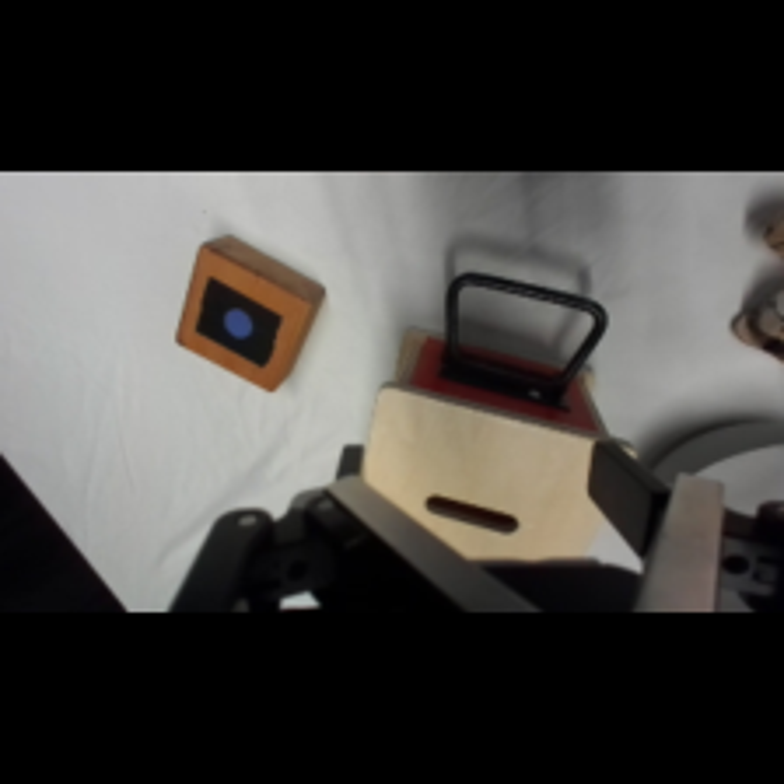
What width must the gripper clear to close on the orange-brown block at (250, 313)? Roughly is fine. Spell it out.
=> nine centimetres
depth from camera for the dark loop handle at (460, 365)
Roughly is fine. Spell it out.
=> twenty-nine centimetres
Quick check: how far is the dark loop handle at (460, 365) from the orange-brown block at (250, 313)? Roughly is fine. Spell it out.
=> sixteen centimetres
